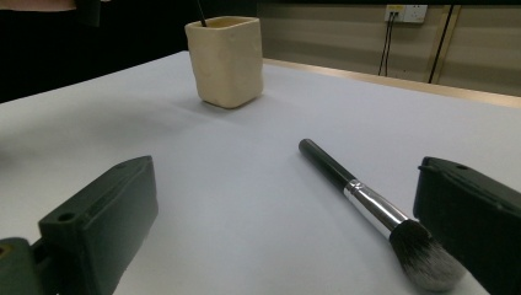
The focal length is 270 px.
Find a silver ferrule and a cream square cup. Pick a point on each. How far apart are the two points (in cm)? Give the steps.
Silver ferrule: at (380, 212), depth ≈ 18.5 cm
Cream square cup: at (225, 44), depth ≈ 32.3 cm
Gap in the image plane ≈ 21.1 cm
Depth gap = 32.3 − 18.5 = 13.8 cm
Total distance = √(gap in the image plane² + depth gap²) = √(21.1² + 13.8²) = 25.2 cm
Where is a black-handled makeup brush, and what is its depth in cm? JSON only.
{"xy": [431, 267], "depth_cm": 14.7}
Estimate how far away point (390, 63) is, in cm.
138.2
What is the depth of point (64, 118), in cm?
38.9
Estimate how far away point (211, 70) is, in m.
0.349
